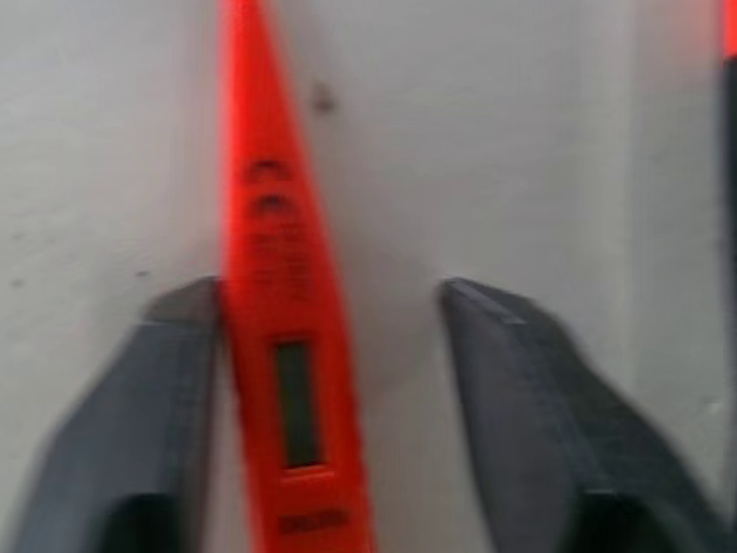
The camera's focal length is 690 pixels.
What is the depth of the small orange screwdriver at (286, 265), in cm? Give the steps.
Physical size: about 1.5 cm
Edge pixels: (224, 274), (331, 260)
Apparent size = sqrt((331 - 224)^2 + (274 - 260)^2) = 108 px
Distance = focal length * physical size / apparent size = 690 * 1.5 / 108 = 9.6 cm
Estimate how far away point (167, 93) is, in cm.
9.9
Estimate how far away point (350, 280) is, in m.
0.104
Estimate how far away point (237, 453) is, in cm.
10.3
